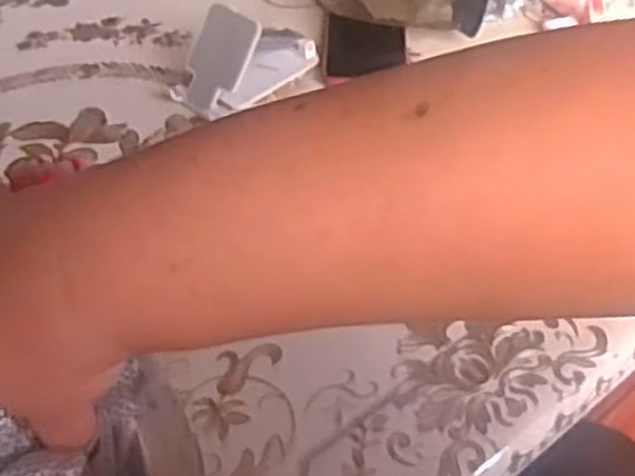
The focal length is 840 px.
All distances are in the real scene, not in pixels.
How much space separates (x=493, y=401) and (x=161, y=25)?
524 millimetres

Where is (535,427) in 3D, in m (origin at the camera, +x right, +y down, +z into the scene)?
(0.138, 0.120, 0.530)

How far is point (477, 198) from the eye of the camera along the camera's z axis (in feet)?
0.761

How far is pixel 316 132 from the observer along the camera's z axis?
9.81 inches

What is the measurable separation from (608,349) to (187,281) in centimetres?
39.5

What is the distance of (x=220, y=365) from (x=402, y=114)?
1.172 ft

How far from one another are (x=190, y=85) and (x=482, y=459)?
1.380 ft

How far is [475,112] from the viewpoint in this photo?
0.769 ft

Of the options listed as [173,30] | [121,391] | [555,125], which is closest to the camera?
[555,125]

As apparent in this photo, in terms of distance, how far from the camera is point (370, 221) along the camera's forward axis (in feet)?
0.785

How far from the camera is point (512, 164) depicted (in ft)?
0.747

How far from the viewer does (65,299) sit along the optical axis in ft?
0.834

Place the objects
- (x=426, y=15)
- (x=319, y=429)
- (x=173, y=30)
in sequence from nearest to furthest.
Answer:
(x=319, y=429) → (x=426, y=15) → (x=173, y=30)

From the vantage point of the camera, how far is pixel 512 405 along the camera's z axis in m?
0.532

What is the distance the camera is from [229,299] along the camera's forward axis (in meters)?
0.247

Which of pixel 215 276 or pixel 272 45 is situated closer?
pixel 215 276

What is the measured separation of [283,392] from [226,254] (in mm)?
319

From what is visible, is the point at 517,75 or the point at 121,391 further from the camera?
the point at 121,391

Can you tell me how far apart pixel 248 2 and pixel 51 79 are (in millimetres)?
216

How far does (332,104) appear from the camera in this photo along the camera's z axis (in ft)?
0.828

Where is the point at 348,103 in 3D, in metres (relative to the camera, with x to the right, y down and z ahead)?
(0.009, -0.040, 0.250)

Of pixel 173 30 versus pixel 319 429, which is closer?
pixel 319 429

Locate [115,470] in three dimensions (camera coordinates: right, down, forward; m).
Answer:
(-0.088, 0.102, 0.386)
